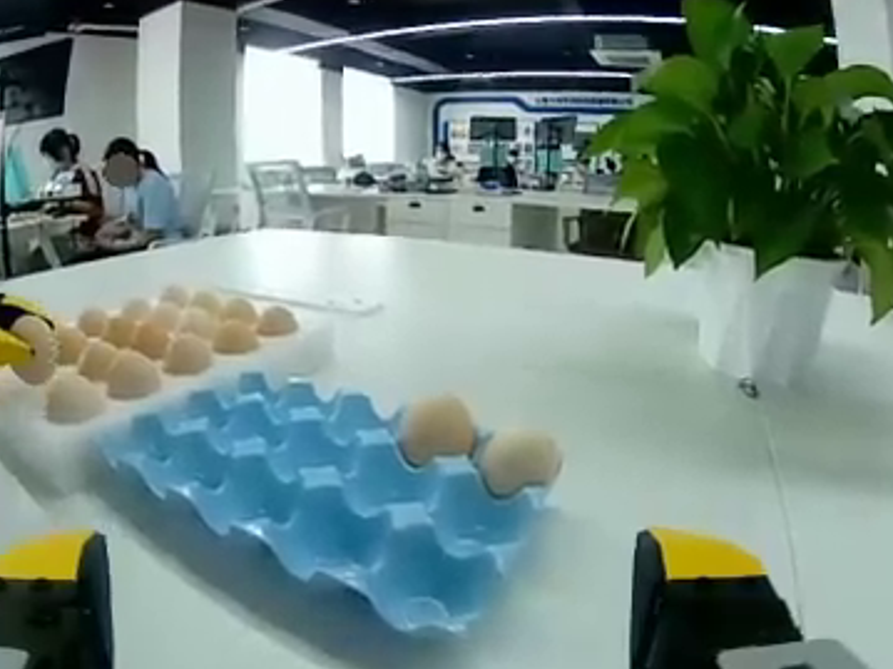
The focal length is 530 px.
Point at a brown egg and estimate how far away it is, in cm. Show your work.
Pixel: (439, 426)
Opposite edges: (400, 437), (470, 420)
Span in pixels = √((470 − 400)² + (437 − 420)²) = 72 px
Actual span ≈ 3.9 cm
Distance = focal length × actual span / span in pixels = 530 × 3.9 / 72 = 28.7 cm
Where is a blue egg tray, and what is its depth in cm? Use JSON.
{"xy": [426, 513], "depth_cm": 21.4}
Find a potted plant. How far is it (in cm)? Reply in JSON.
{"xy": [769, 165], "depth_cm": 32.5}
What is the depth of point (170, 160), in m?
4.322
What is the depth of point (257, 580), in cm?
21.7
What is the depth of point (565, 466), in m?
0.309
